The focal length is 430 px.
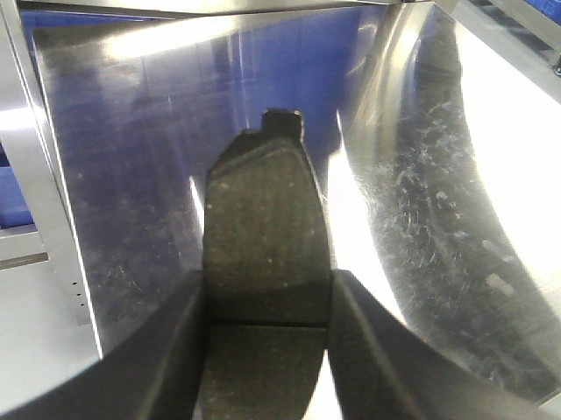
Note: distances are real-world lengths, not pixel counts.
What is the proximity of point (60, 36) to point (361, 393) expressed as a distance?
524 millimetres

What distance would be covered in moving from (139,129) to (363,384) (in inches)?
14.79

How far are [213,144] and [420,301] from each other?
0.763 feet

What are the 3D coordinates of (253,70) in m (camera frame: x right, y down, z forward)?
(-0.021, -0.143, 0.517)

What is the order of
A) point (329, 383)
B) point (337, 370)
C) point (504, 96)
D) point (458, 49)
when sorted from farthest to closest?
point (458, 49) > point (504, 96) > point (329, 383) > point (337, 370)

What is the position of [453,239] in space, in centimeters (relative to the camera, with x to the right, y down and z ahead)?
(16.5, 4.4, 39.3)

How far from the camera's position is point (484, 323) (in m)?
0.341

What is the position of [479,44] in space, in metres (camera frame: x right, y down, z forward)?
(0.309, -0.217, 0.647)

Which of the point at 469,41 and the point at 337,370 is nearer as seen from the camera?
the point at 337,370

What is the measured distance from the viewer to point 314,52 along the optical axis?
0.569m

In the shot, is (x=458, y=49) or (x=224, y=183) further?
(x=458, y=49)

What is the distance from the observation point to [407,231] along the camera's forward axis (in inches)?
15.33

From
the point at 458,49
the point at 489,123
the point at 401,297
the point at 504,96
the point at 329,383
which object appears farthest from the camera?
the point at 458,49

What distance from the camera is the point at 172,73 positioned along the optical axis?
19.05 inches

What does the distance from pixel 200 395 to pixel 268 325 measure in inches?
1.08

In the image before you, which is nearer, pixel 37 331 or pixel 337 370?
pixel 337 370

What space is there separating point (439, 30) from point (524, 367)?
51.6 centimetres

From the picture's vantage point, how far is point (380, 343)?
0.270 feet

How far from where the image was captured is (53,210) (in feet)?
2.305

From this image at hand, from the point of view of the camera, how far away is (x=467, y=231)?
403mm

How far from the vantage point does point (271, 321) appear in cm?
11.5

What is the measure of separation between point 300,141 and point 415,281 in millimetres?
285

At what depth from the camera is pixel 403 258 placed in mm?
368
